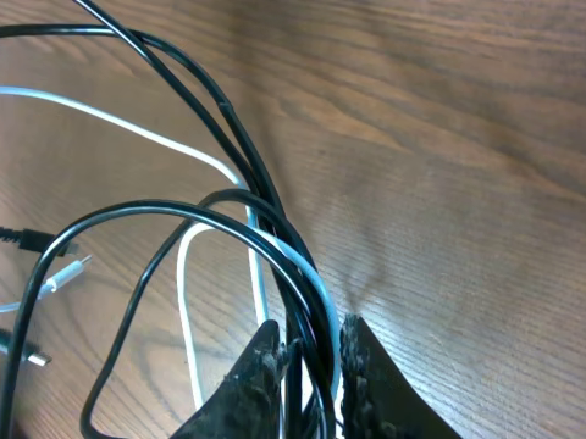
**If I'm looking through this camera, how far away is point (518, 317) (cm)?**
About 21.6 centimetres.

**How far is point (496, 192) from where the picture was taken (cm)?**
About 22.7 centimetres.

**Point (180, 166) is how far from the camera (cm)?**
About 33.7 centimetres.

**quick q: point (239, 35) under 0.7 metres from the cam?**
Yes.

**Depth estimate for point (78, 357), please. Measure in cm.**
About 37.1 centimetres.

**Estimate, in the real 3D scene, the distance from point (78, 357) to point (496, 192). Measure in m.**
About 0.377 metres.

